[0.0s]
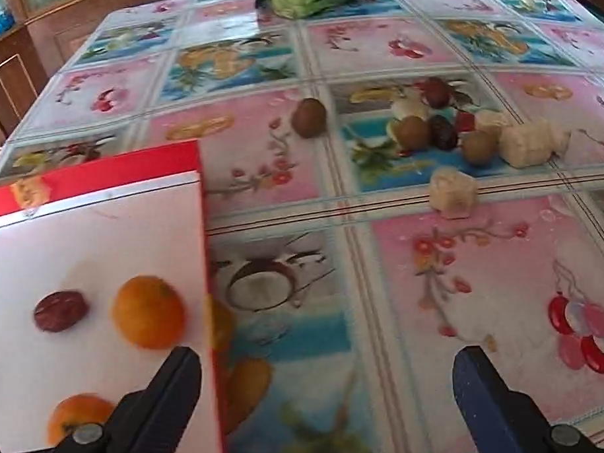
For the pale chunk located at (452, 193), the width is 2.6 cm.
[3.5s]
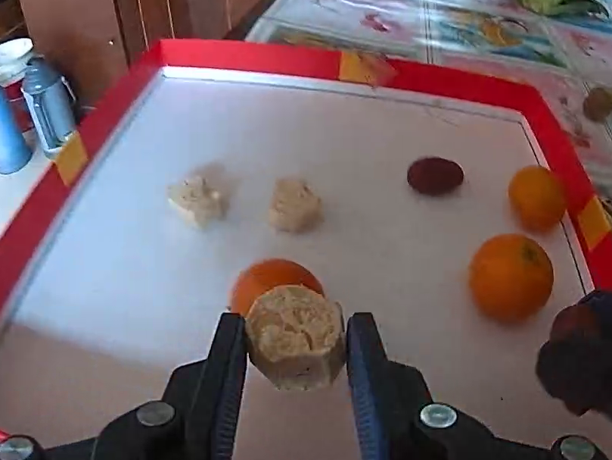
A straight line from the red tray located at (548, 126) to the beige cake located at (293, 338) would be 22.2 cm long.
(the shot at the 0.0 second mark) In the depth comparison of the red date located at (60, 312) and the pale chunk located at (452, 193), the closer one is the red date.
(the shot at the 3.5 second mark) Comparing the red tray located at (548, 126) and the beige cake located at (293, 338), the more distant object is the red tray.
